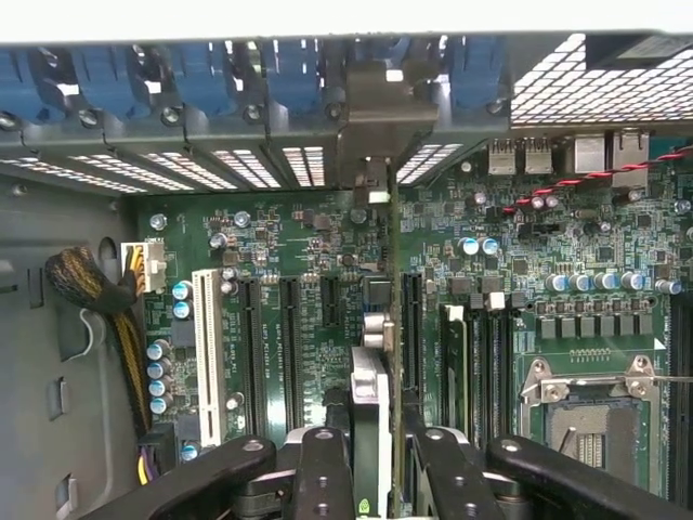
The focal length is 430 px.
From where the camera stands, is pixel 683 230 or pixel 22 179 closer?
pixel 22 179

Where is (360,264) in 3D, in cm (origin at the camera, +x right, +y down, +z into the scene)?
(0.7, 0.0, 21.8)

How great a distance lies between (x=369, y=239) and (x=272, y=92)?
4.95 inches

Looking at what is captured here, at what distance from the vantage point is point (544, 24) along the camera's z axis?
6.7 centimetres

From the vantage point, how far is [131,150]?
11.5cm

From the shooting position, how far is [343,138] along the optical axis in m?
0.11

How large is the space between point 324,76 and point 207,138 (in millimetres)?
33

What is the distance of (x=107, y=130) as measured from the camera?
0.10 m

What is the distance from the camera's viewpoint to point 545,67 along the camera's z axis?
0.12 m

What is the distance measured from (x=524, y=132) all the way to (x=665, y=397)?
16.4 cm

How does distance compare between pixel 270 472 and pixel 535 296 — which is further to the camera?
pixel 535 296

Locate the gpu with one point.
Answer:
(374, 358)

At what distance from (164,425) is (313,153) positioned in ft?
0.54

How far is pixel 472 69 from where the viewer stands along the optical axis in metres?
0.09

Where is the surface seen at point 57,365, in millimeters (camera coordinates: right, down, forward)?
(-108, 38, 159)

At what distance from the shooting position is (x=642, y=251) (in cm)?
22.2

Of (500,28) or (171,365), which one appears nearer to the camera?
(500,28)

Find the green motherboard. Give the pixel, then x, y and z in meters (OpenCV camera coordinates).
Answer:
[520, 250], at (0.091, -0.007, 0.220)

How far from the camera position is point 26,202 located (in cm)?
14.3
